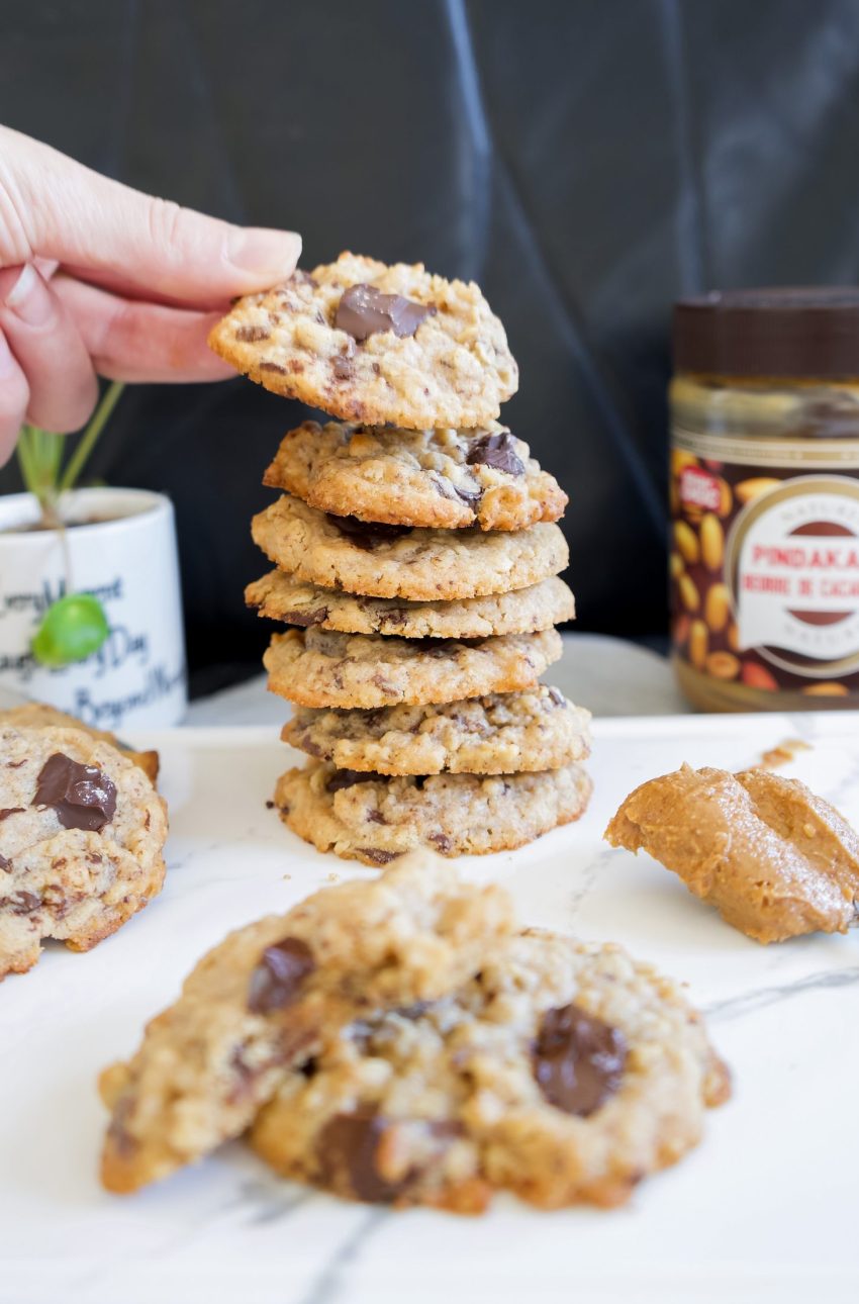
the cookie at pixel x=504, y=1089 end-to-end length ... 3 inches.
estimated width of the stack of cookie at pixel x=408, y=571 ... 3 inches.
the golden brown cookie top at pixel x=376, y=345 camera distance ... 16 inches.
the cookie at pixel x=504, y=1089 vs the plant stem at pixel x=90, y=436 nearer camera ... The cookie.
